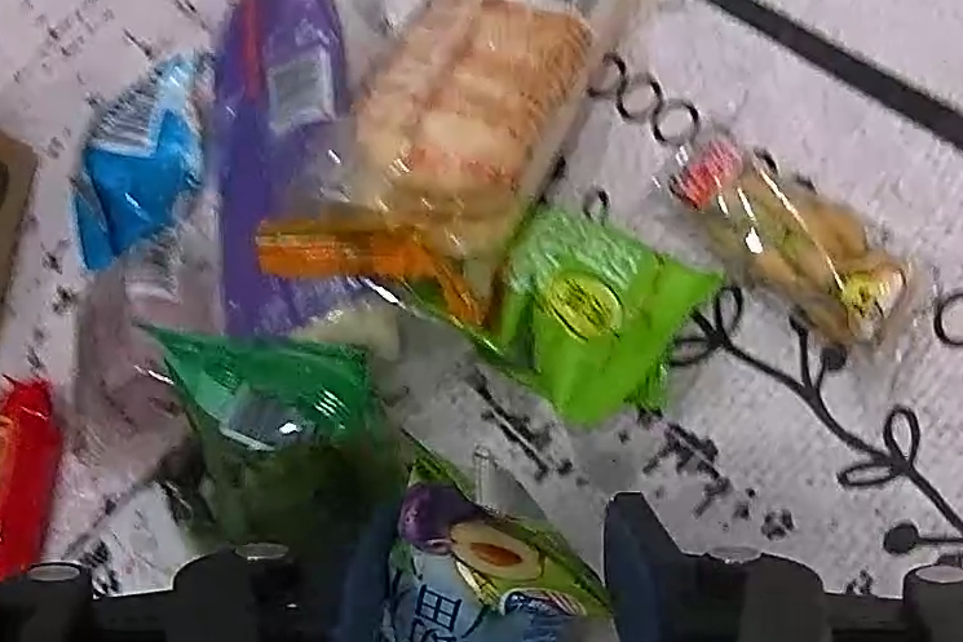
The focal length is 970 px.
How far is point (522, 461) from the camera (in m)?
0.19
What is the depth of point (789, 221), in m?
0.17
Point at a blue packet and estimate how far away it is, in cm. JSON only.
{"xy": [140, 158], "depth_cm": 24.0}
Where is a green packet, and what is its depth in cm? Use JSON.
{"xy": [297, 443], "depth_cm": 16.4}
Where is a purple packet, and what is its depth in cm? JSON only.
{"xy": [283, 88], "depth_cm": 21.9}
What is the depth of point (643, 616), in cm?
9.8
